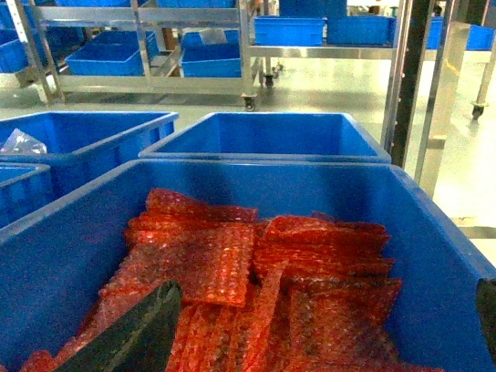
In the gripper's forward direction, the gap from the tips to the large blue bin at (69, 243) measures 19.2 cm.
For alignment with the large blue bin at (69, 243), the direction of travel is left.
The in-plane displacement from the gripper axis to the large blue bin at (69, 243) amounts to 21.4 cm left and 11.8 cm down.
